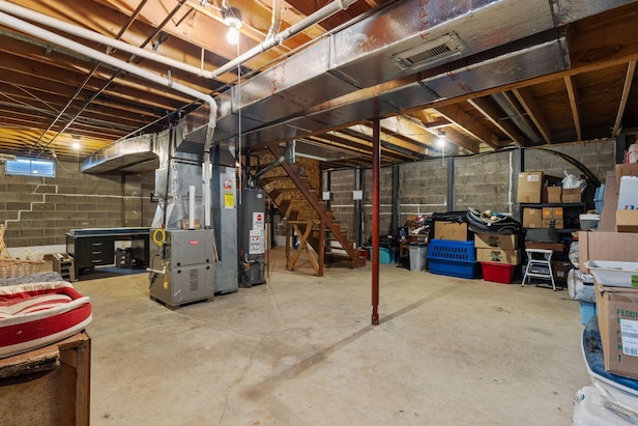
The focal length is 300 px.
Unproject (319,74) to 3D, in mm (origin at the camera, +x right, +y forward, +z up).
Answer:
(5, 2075, 947)

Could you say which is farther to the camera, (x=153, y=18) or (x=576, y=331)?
(x=576, y=331)

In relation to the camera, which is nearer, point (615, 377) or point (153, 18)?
point (615, 377)

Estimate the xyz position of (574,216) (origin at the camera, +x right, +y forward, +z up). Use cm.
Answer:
(416, 488, -5)

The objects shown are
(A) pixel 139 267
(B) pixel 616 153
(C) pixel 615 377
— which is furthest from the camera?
(A) pixel 139 267

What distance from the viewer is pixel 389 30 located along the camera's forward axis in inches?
67.4

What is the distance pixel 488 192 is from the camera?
594 centimetres

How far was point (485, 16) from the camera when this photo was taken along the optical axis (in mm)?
1417

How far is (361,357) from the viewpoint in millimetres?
2410

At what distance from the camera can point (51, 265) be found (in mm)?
6165

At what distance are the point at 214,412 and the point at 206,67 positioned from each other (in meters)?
2.82

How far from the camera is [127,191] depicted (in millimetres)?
8243

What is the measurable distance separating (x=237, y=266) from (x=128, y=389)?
254 centimetres

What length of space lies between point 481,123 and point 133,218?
339 inches

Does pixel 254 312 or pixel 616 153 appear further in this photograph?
pixel 616 153

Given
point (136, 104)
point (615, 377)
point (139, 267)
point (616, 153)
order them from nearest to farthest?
1. point (615, 377)
2. point (136, 104)
3. point (616, 153)
4. point (139, 267)

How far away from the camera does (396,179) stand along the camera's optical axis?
7.32 meters

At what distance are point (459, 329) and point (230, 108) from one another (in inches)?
123

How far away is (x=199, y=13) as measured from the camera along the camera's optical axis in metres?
2.30

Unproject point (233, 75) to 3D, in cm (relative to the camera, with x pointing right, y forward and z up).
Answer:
(-82, 294, 133)

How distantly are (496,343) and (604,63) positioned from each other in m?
2.26

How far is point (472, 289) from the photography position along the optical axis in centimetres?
451

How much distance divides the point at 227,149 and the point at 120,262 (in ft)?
13.0
